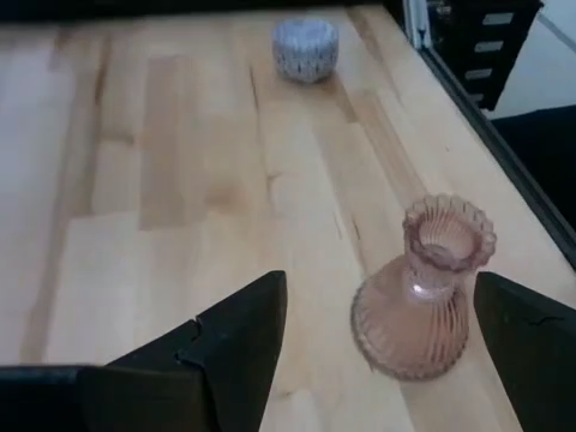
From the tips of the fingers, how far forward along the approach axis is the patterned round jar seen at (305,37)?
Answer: 30.0 centimeters
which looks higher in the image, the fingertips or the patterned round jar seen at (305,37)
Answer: the patterned round jar seen at (305,37)
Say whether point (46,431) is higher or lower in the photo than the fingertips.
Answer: lower
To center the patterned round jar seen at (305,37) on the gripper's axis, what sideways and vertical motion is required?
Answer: left 5.1 centimeters, up 9.1 centimeters
